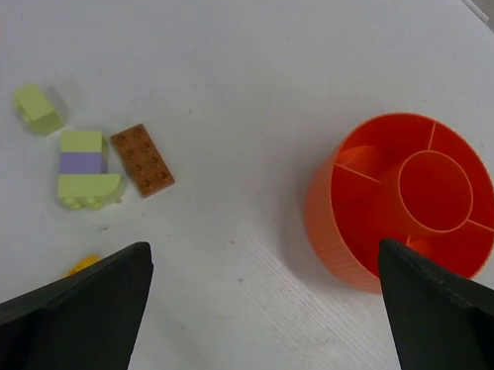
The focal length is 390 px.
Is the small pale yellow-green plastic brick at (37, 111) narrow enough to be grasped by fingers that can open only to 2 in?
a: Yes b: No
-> a
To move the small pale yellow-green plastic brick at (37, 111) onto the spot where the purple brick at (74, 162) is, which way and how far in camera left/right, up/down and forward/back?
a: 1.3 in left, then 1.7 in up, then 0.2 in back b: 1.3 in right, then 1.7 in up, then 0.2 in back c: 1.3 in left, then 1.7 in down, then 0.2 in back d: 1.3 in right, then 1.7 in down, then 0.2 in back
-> d
